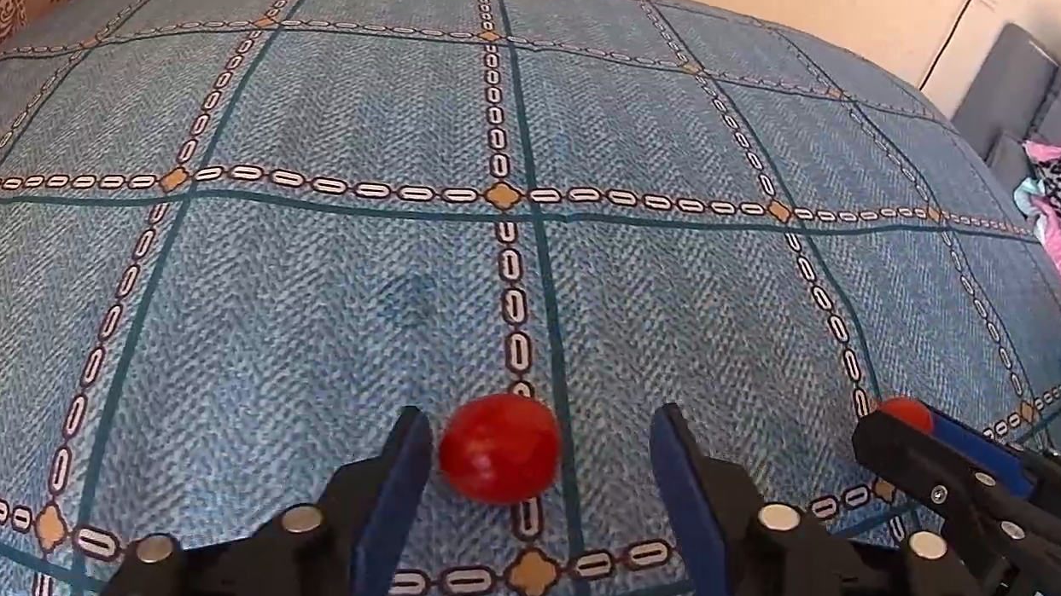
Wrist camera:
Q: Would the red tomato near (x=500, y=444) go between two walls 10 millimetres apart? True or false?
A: False
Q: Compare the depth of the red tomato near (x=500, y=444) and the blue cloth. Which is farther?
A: The blue cloth
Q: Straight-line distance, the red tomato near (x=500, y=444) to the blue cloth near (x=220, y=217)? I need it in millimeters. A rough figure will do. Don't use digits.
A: One hundred twenty millimetres
